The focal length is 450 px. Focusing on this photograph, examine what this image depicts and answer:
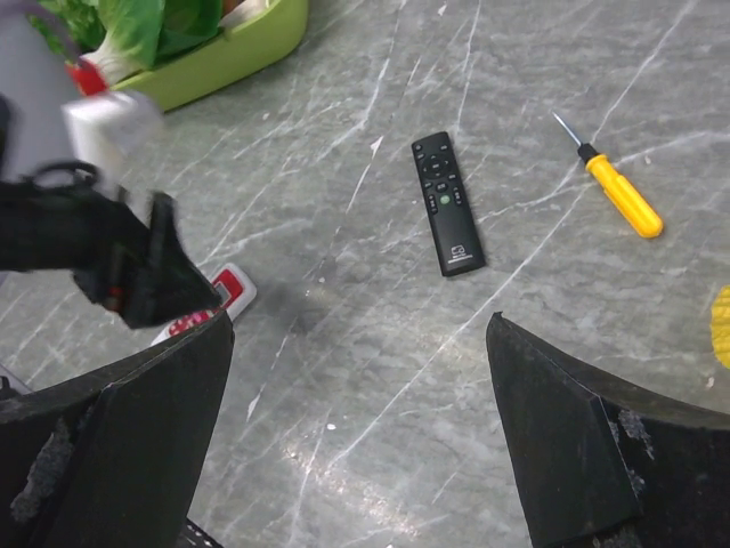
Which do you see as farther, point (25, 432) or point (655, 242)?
point (655, 242)

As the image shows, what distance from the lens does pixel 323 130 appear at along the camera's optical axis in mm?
532

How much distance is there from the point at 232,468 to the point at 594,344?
1.104 feet

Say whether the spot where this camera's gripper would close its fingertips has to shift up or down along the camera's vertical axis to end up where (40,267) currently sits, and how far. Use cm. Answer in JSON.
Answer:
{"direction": "up", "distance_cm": 2.1}

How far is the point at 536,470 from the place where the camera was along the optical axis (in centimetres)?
10.6

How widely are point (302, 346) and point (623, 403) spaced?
378mm

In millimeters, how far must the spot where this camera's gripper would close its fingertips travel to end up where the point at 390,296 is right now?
273

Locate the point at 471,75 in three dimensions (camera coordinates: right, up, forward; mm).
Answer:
(106, 211, 482)

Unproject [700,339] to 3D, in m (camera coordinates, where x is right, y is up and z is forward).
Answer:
(0.236, -0.049, 0.320)

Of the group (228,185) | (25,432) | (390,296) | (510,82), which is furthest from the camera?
(228,185)

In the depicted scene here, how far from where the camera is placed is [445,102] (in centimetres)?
48.1

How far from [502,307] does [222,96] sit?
490mm

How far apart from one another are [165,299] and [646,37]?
1.612 ft

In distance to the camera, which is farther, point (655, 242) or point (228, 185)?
point (228, 185)

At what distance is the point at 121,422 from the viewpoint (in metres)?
0.09

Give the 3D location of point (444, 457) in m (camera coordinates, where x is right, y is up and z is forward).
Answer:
(0.056, -0.147, 0.354)

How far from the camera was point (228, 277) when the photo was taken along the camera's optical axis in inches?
18.90

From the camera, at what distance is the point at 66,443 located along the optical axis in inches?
2.80

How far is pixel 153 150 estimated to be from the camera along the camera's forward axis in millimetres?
642

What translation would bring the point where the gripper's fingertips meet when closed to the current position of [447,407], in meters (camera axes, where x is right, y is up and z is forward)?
(0.066, -0.092, 0.218)

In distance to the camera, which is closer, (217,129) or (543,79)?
(543,79)

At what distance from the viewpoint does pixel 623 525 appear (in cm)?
7.2

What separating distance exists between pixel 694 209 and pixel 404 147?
26.8cm

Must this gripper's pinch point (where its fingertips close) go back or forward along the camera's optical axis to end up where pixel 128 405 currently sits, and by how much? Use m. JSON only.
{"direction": "back", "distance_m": 0.061}

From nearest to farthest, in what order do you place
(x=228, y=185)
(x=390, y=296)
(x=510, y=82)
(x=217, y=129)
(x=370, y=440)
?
(x=370, y=440)
(x=390, y=296)
(x=510, y=82)
(x=228, y=185)
(x=217, y=129)

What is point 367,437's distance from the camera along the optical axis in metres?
0.38

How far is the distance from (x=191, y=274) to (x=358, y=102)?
294mm
